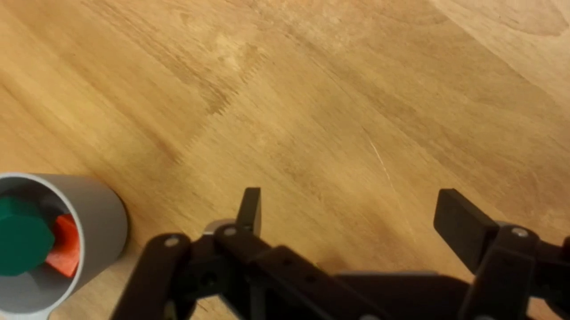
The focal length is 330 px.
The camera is 0.233 meters above the table.
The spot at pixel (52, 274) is 0.018 meters above the table.
